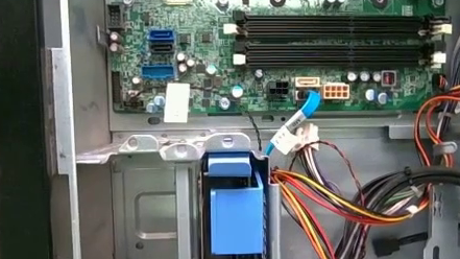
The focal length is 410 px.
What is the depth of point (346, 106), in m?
0.30
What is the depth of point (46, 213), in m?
0.14
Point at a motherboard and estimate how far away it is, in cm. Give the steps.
Pixel: (244, 2)
Endpoints: (106, 7), (444, 7)
Apparent size = 444 - 106 = 338 px
Real size ≈ 24.3 cm
Distance = focal length * real size / apparent size = 410 * 24.3 / 338 = 29.5 cm
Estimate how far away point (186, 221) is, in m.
0.17
